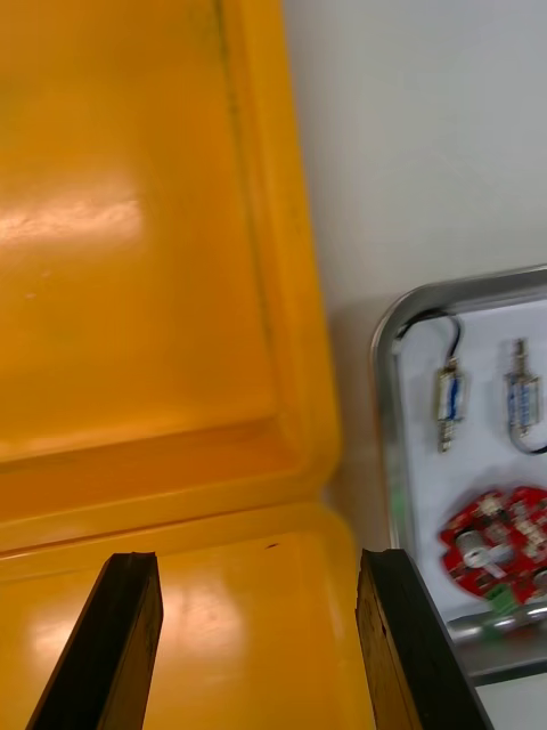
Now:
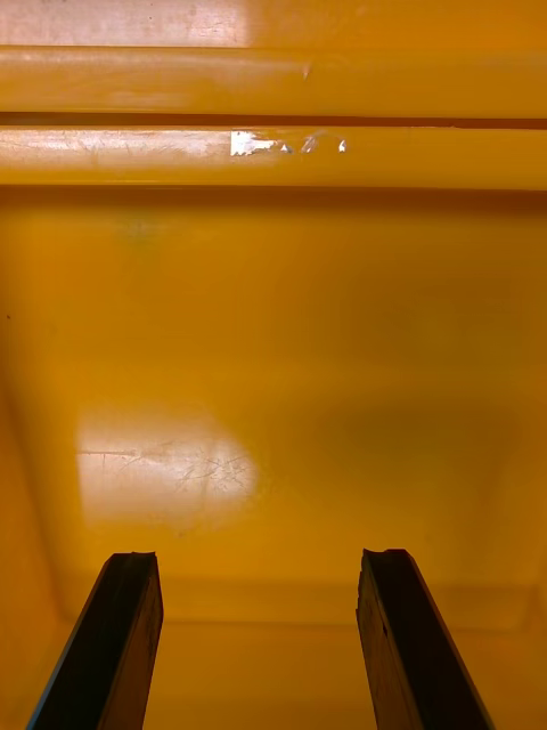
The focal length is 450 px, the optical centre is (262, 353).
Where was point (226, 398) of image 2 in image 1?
[28, 671]
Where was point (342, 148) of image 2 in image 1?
out of view
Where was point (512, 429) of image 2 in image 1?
[253, 644]
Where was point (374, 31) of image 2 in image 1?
[59, 432]
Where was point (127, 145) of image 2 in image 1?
out of view
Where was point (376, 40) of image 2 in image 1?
[62, 436]
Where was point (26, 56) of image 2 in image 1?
out of view
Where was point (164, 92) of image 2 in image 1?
out of view
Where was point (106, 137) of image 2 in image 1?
out of view
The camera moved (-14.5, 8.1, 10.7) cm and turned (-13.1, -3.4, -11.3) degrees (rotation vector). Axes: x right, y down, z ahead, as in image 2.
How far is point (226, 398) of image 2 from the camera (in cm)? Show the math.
Match in image 1: (28, 671)
Lens distortion: small
With the camera's turn undone = (28, 671) rotated by (13.1, 3.4, 11.3) degrees = (43, 490)
Shift in x = 43 - 226 = -183 px
Pixels from centre = 43 - 262 = -219 px
Depth = (focal length * move right - pixels from centre * move ahead) / shift = (450 * (-14.5) - (-219) * 10.7) / (-183) = (-6525 - (-2343.3)) / (-183) = -4181.7 / (-183) = 22.9 cm
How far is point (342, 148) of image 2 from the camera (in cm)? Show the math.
Match in image 1: out of view, so can't triangulate
Depth by eye ≈ 12.0 cm
